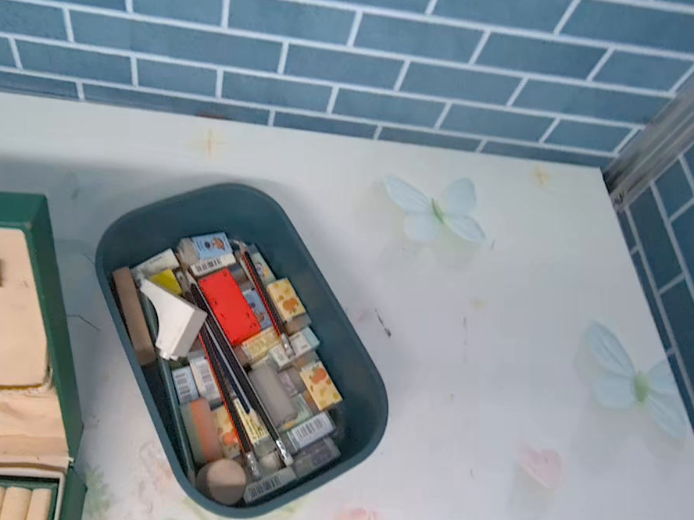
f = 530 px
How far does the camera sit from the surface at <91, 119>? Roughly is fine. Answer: 55 centimetres
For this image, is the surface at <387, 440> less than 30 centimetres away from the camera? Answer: no
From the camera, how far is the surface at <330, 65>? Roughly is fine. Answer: 58 centimetres
